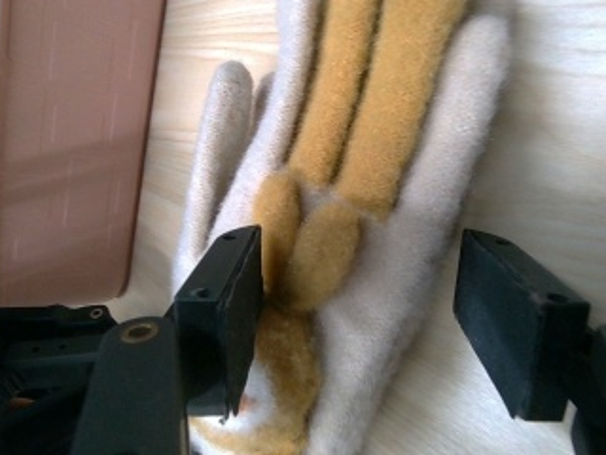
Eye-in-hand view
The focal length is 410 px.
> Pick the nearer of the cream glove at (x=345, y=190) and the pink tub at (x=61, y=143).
the cream glove
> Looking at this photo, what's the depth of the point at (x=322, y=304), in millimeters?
103 millimeters
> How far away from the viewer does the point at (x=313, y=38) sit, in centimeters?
11.5 centimeters
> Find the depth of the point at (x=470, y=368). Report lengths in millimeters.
104 millimeters
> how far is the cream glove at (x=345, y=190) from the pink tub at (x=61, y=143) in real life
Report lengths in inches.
6.7 inches
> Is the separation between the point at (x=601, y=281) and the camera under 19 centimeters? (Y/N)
Y
